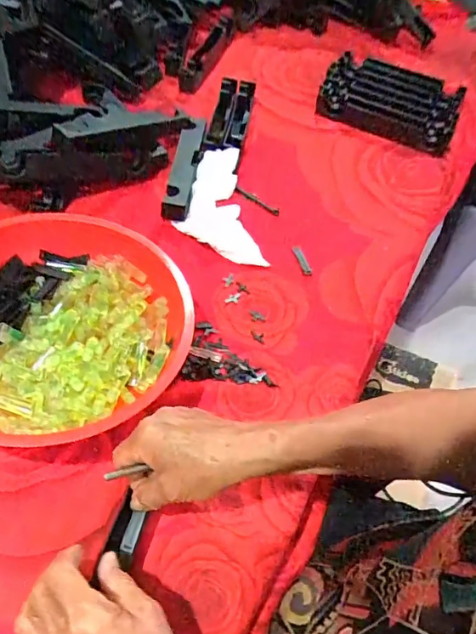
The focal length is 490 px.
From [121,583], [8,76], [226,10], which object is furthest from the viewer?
[226,10]

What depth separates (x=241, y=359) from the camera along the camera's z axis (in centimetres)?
50.9

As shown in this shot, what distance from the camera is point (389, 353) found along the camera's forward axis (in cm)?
93.1

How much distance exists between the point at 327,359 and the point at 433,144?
45.6 cm

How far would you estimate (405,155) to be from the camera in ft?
2.565

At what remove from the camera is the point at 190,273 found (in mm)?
578

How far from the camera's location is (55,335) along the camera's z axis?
45.7 centimetres

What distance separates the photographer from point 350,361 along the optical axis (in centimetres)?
52.6

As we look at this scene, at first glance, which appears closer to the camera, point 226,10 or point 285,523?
point 285,523

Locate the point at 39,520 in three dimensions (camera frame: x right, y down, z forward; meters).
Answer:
(-0.161, 0.165, 0.366)

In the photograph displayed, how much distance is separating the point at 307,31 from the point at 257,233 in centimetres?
52.1

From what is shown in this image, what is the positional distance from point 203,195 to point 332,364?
274 millimetres

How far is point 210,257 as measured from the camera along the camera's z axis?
0.596 metres

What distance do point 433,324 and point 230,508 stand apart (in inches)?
37.81

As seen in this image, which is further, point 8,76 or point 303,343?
point 8,76

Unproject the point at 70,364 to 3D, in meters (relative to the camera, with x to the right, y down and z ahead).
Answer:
(-0.152, 0.044, 0.432)

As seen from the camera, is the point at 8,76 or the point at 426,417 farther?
the point at 8,76

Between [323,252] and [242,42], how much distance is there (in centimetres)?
48.8

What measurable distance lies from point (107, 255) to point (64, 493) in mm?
244

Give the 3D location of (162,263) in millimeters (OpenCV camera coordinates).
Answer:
(-74, -49, 487)

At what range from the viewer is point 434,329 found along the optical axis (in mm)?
1236

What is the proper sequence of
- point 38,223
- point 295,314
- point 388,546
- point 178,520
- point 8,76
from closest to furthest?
point 388,546 < point 178,520 < point 38,223 < point 295,314 < point 8,76

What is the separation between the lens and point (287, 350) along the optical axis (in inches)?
20.56
